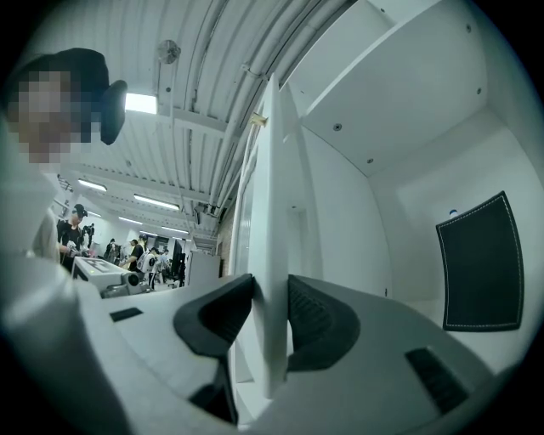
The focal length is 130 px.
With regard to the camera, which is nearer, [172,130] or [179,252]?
[172,130]

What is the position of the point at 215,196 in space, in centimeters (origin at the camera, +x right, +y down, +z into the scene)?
(-106.6, -33.1, 229.8)

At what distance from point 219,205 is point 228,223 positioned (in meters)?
0.42

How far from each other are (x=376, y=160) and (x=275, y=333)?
1.166 ft

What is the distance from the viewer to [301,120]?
6.94 inches

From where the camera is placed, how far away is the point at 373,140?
189 mm

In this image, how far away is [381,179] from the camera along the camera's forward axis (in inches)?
10.22

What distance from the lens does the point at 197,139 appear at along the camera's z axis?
153.4 centimetres

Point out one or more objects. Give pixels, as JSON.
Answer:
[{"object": "black pouch", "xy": [480, 263]}]

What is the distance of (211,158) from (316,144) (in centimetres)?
215.6

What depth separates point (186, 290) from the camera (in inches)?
2.25

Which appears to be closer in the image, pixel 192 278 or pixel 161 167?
pixel 192 278

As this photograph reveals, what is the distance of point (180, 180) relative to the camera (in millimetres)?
2401

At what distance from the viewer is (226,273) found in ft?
5.93

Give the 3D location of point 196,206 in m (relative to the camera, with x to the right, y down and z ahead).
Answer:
(-2.204, -0.239, 3.449)

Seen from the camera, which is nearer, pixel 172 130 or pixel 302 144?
pixel 302 144

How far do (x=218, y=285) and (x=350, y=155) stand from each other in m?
0.31

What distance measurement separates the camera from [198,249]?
10.792 feet
